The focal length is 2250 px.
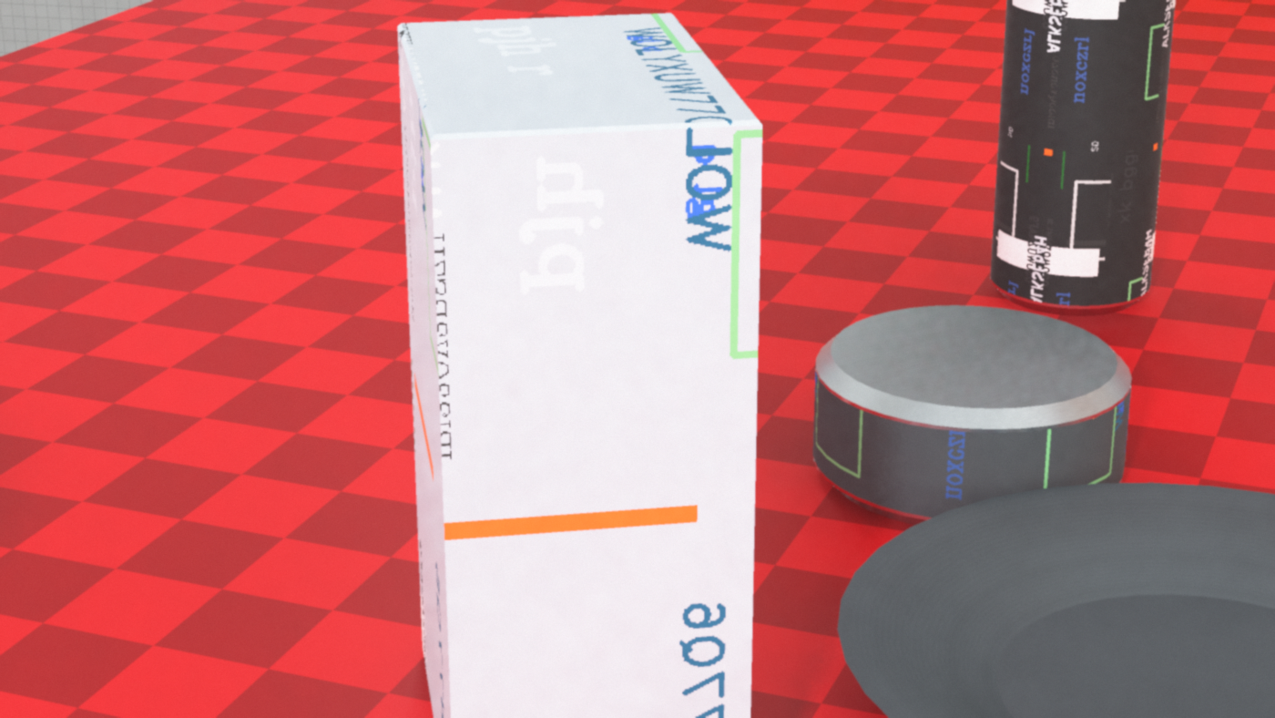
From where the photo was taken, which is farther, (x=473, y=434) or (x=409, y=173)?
(x=409, y=173)

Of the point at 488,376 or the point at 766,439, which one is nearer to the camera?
the point at 488,376

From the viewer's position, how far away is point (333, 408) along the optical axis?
2.181 ft

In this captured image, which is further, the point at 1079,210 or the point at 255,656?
the point at 1079,210

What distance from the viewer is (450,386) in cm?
40.9

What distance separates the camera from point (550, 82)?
1.398 ft

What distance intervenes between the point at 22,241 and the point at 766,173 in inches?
11.25

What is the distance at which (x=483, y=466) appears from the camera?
41.6 cm

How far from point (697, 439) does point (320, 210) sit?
449 millimetres

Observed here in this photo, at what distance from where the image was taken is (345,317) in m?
0.737

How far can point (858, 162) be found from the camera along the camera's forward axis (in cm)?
90.3

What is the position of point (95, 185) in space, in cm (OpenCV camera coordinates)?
(-21.1, -6.8, 87.5)

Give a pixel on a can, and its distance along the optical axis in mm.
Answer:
(965,408), 574 mm

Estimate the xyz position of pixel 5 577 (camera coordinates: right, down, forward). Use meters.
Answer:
(-0.158, 0.055, 0.563)

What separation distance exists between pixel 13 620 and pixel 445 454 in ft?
0.583

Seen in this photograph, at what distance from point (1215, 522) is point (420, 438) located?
20.7 cm

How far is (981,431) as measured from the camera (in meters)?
0.572

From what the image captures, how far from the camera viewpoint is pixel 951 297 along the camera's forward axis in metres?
0.754
